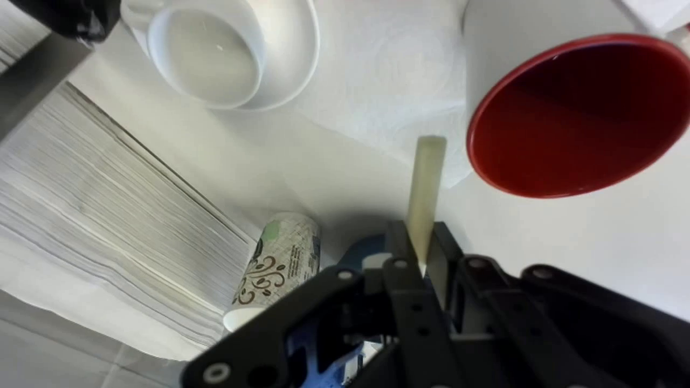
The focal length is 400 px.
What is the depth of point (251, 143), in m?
0.345
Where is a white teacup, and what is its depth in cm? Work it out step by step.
Location: (205, 49)
Opposite edges: (147, 54), (264, 54)
Size in the image = 264 − 147 = 117 px
True size ≈ 6.5 cm
Distance from the camera = focal length × true size ÷ size in the image = 400 × 6.5 ÷ 117 = 22.2 cm
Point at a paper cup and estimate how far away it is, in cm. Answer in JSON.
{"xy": [283, 263], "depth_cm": 36.5}
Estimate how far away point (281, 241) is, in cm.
38.3
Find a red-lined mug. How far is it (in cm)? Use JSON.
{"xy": [578, 80], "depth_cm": 20.1}
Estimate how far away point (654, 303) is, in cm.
47.0
